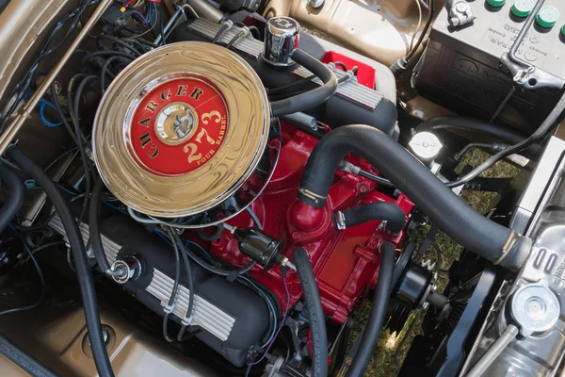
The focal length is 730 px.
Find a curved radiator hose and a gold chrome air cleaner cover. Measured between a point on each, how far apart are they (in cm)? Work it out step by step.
Curved radiator hose: at (414, 188), depth ≈ 112.1 cm
Gold chrome air cleaner cover: at (184, 132), depth ≈ 122.3 cm
Gap in the image plane ≈ 37.9 cm
Depth gap = 122.3 - 112.1 = 10.2 cm
Straight-line distance = sqrt(gap in the image plane^2 + depth gap^2) = sqrt(37.9^2 + 10.2^2) = 39.2 cm
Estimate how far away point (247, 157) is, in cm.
118.2
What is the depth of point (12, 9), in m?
1.149
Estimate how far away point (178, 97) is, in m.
1.244
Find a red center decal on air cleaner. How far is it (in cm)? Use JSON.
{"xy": [179, 126], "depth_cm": 122.3}
